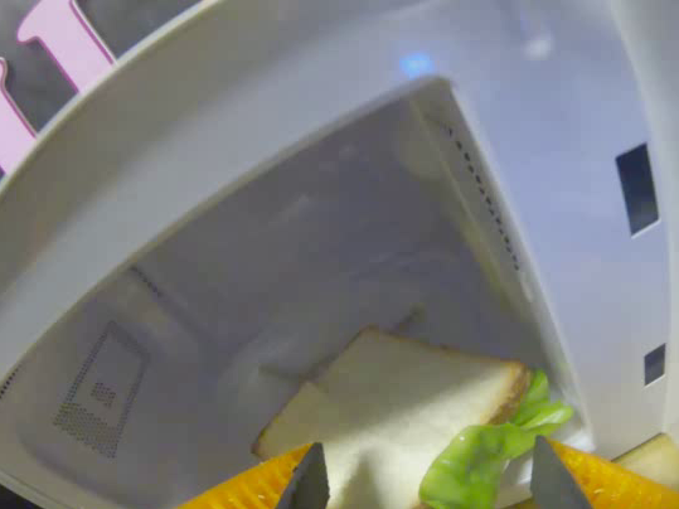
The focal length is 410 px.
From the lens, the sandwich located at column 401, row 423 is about 15.3 cm away.
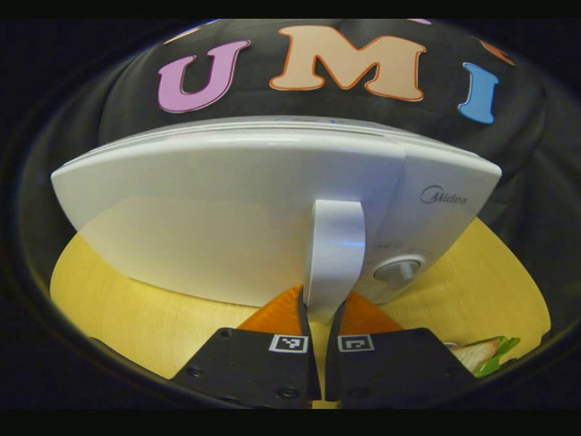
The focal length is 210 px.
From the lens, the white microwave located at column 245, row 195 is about 10.2 cm away.
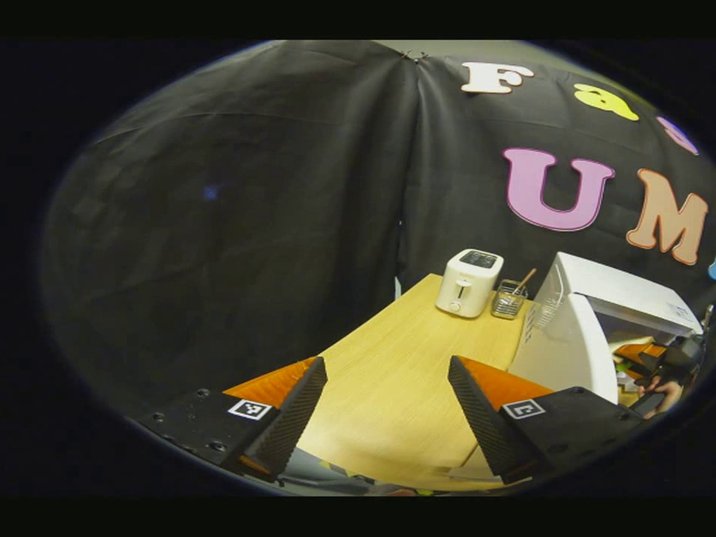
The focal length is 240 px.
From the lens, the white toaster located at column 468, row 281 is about 50.7 cm away.
